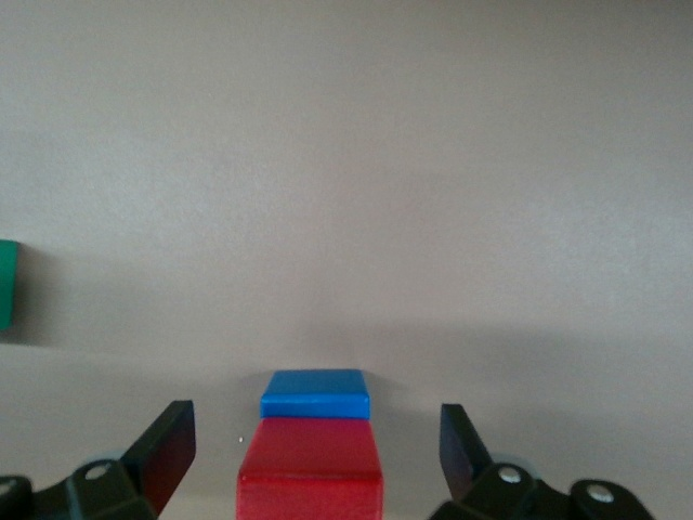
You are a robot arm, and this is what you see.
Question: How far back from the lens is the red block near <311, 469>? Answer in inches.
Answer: around 5.7 inches

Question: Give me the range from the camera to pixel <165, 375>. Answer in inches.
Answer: around 9.2 inches

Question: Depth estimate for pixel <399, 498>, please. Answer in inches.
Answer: around 9.4 inches

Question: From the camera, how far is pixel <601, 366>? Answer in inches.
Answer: around 9.5 inches

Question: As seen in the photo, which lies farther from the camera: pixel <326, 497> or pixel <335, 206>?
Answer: pixel <335, 206>

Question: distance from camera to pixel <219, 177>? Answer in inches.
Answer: around 9.2 inches

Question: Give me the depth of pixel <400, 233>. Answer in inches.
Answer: around 9.4 inches

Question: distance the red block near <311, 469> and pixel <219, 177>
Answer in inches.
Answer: around 6.3 inches

